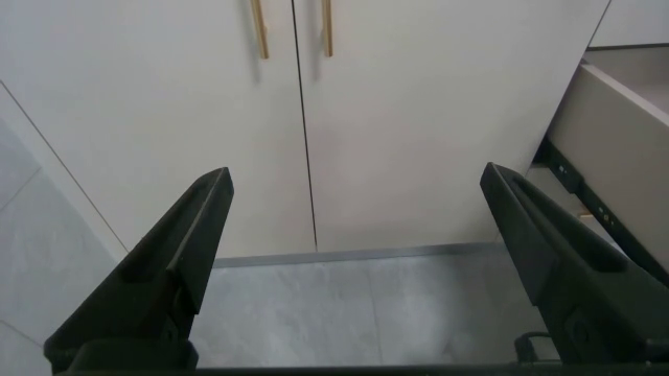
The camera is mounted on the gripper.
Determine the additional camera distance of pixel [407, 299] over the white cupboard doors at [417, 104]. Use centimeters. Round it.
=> 32 cm.
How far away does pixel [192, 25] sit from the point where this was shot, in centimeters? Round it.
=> 42 cm.
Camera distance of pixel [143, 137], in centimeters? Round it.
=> 53 cm.
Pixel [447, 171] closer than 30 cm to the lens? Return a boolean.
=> False
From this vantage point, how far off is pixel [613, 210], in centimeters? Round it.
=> 49 cm.
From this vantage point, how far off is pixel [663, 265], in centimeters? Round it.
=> 43 cm.
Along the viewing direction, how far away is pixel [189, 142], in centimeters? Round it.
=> 55 cm.
